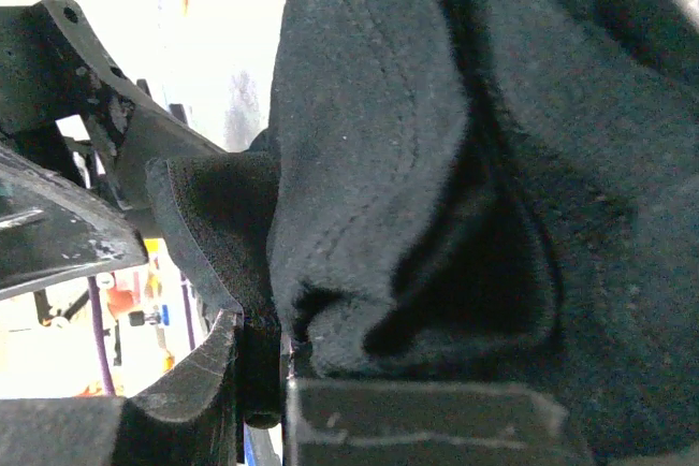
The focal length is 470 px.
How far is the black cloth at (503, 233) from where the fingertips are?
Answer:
0.092m
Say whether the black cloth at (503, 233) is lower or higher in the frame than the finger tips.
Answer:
higher
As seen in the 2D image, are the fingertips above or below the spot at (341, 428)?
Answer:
above
